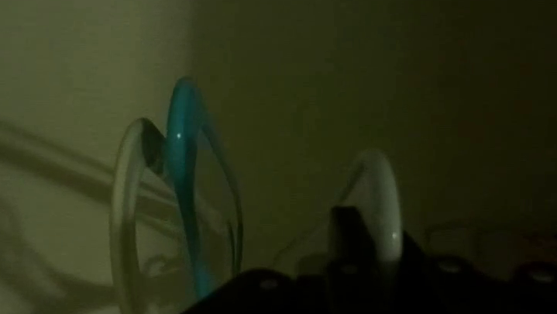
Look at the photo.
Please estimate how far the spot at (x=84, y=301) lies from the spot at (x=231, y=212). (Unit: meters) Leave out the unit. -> 0.180
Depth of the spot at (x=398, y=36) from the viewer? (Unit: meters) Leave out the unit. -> 0.749
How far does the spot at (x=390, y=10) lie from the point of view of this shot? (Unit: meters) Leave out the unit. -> 0.752
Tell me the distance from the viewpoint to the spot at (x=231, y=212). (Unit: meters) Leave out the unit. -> 0.636
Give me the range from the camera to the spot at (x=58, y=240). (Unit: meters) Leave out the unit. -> 0.573
